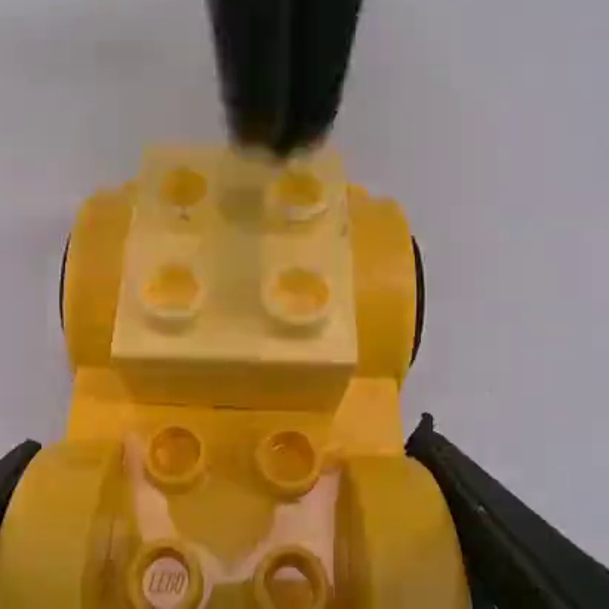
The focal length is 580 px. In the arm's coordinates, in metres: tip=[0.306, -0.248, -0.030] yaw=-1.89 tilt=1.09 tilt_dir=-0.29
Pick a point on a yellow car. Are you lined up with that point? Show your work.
Yellow car: pixel (234, 406)
Where the gripper would land, going straight down: (229, 469)
Error right in the image ≈ 0.002 m
Error up in the image ≈ 0.004 m
Image right, in the arm's axes = (cos(yaw), sin(yaw)) = (cos(-1.89), sin(-1.89)) = (-0.314, -0.949)
Image up, in the arm's axes = (-sin(yaw), cos(yaw)) = (0.949, -0.314)
Move = error right · image right + error up · image up = 0.002 · (-0.314, -0.949) + 0.004 · (0.949, -0.314) = (0.003, -0.003) m
New position = tip + move = (0.306, -0.248) + (0.003, -0.003) = (0.309, -0.251) m
Length of the move = √(0.003² + (-0.003)²) = 0.004 m
Lined up (within 0.02 m)? 0.004 < 0.02, so yes
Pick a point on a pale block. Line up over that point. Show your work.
Pale block: pixel (237, 341)
Where the gripper would land, going straight down: (229, 469)
Error right in the image ≈ 0.003 m
Error up in the image ≈ 0.007 m
Image right, in the arm's axes = (cos(yaw), sin(yaw)) = (cos(-1.89), sin(-1.89)) = (-0.314, -0.949)
Image up, in the arm's axes = (-sin(yaw), cos(yaw)) = (0.949, -0.314)
Move = error right · image right + error up · image up = 0.003 · (-0.314, -0.949) + 0.007 · (0.949, -0.314) = (0.006, -0.005) m
New position = tip + move = (0.306, -0.248) + (0.006, -0.005) = (0.312, -0.253) m
Length of the move = √(0.006² + (-0.005)²) = 0.008 m
Lined up before moving (within 0.02 m)? 0.008 < 0.02, so yes
